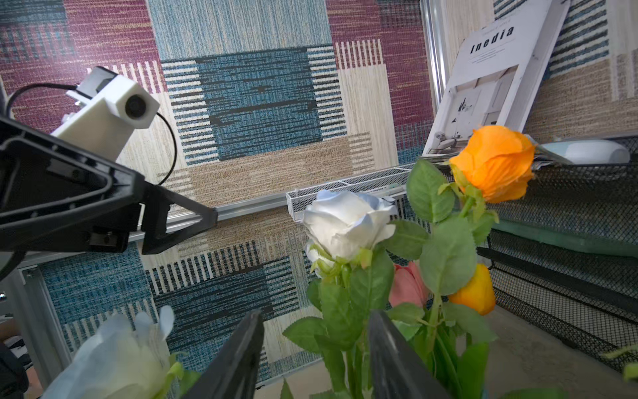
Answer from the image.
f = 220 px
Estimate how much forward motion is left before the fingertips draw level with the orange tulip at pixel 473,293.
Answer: 7.3 centimeters
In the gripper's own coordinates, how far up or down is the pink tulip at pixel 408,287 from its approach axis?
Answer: Down by 7.4 centimeters
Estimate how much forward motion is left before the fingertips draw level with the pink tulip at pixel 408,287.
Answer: 8.9 centimeters
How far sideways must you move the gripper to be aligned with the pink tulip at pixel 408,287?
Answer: Right by 8.4 centimeters
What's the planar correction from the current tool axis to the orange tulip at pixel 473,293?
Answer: Right by 13.1 centimeters, then down by 6.2 centimeters
